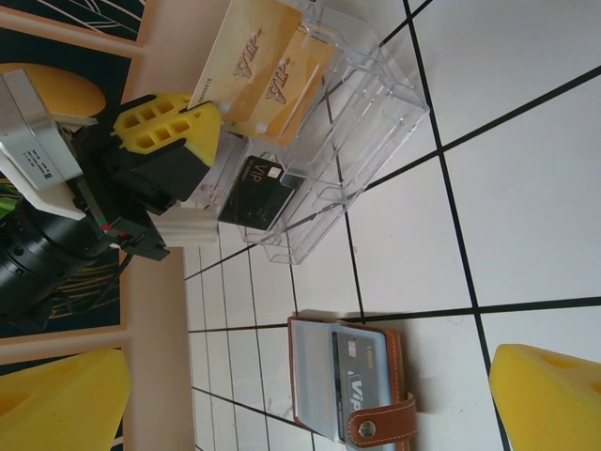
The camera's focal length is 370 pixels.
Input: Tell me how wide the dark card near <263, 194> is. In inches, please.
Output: 2.0 in
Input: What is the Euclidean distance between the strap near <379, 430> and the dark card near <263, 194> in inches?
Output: 8.0 in
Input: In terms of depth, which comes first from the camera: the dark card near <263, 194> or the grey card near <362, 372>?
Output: the grey card
